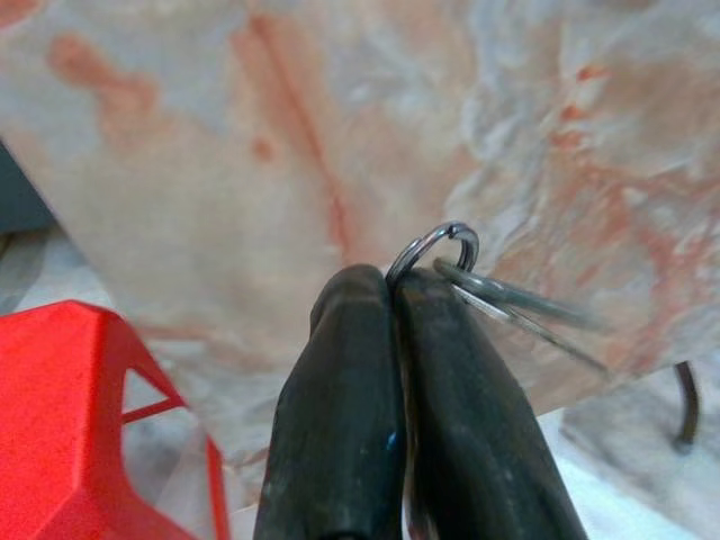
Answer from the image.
[request] What's the distance from my viewpoint to the surface at [255, 126] in centimetres? Number only.
[reply] 21.4
[request] Checking: how far is the surface at [408, 311] from my camera right now in centimetres? Number only.
[reply] 7.8
[request] Estimate the camera's range to the surface at [180, 323]. In centimetres, please. Number only.
[reply] 28.3
[request] What's nearer the camera in this picture, the surface at [509, 132] or the surface at [248, 92]?
[reply] surface at [248, 92]
[request] Of the surface at [46, 360] and the surface at [53, 98], which is a longer way from the camera?
[reply] surface at [46, 360]
[request] Calculate the distance from the surface at [255, 126] to the surface at [180, 323]. In centimetres, please. Number only.
[reply] 13.8
